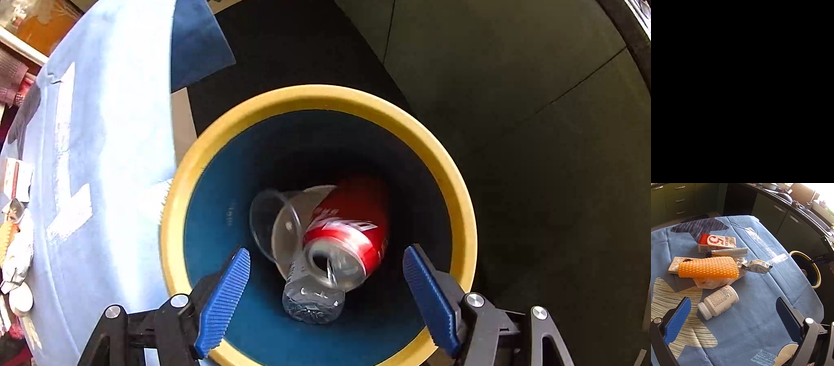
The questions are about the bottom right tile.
Query: Depth check: which is nearer the camera, the crumpled plastic bag at [711, 283] or the white tube at [729, 252]?
Result: The crumpled plastic bag.
Query: Hey, how wide's the white pill bottle at [719, 302]?
Result: Roughly 4.6 centimetres.
Query: Which is further into the scene, the white pill bottle at [719, 302] or the crumpled white wrapper at [757, 267]?
Result: The crumpled white wrapper.
Query: Give me the range from the camera to the flat white box at [676, 264].
Result: Roughly 27.1 centimetres.
Query: What's the depth of the trash bin at [816, 275] in this frame?
Result: Roughly 47.7 centimetres.
